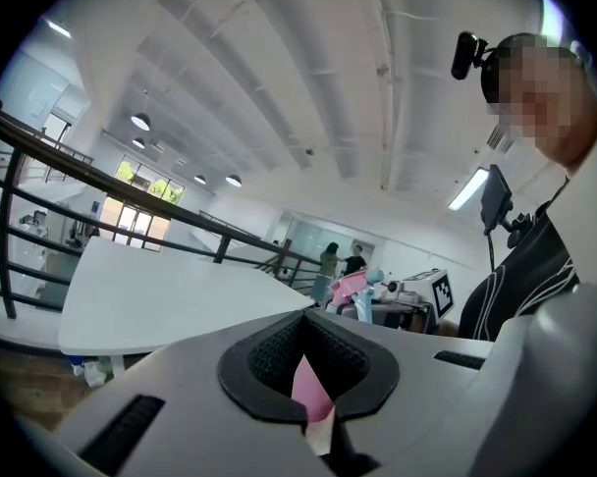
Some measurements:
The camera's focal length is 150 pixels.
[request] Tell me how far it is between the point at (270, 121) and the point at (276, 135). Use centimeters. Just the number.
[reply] 61.0
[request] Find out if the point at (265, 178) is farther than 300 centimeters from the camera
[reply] Yes.
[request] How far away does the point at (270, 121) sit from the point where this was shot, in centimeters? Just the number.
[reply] 326.8
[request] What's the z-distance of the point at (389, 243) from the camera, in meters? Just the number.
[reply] 3.572
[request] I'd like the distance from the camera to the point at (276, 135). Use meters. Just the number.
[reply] 3.873
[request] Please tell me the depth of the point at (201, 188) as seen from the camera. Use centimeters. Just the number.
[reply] 665.6
